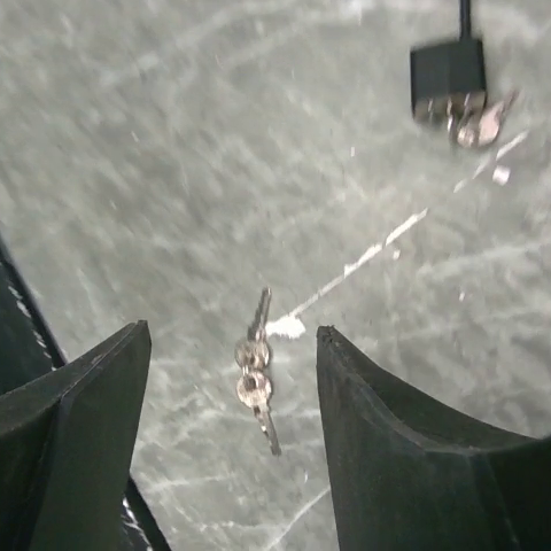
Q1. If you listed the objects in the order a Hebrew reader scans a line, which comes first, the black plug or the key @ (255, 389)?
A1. The black plug

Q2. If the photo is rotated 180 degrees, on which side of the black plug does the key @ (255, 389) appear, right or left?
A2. Right

